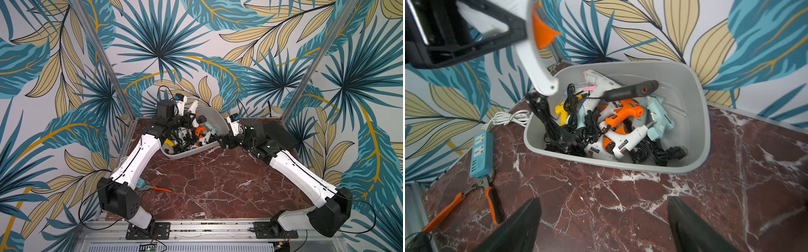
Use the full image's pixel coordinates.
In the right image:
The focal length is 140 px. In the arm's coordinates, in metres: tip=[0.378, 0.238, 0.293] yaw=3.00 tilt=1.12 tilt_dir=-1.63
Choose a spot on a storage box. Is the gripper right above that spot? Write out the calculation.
Storage box: pixel (704, 113)
Where the gripper would land: (624, 228)
Error right in the picture ≈ 0.201 m
Error up in the picture ≈ 0.195 m
Picture right, in the arm's axes = (cos(yaw), sin(yaw)) = (cos(3.00), sin(3.00)) = (-0.990, 0.141)
Picture up, in the arm's axes = (-sin(yaw), cos(yaw)) = (-0.141, -0.990)
Move = error right · picture right + error up · picture up = 0.201 · (-0.990, 0.141) + 0.195 · (-0.141, -0.990) = (-0.226, -0.165) m
New position = tip + move = (0.378, 0.238) + (-0.226, -0.165) = (0.152, 0.073) m
Distance to move = √((-0.226)² + (-0.165)²) = 0.280 m
Lined up (within 0.02 m)? 0.280 ≥ 0.02, so no
